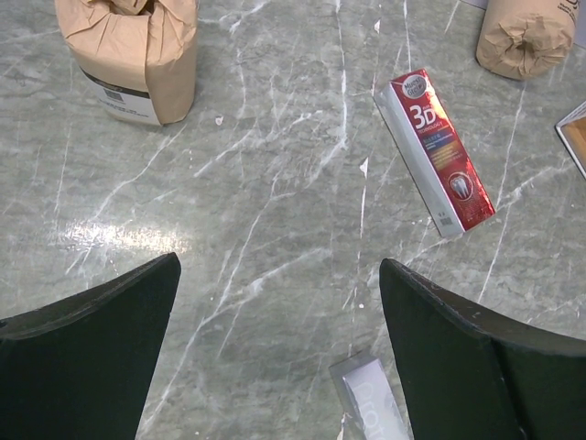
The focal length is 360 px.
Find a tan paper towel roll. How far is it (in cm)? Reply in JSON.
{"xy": [527, 34], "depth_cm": 43.0}
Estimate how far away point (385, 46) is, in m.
0.465
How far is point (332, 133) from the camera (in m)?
0.425
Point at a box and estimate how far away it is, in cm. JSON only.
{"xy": [428, 141], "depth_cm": 41.6}
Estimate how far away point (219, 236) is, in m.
0.370
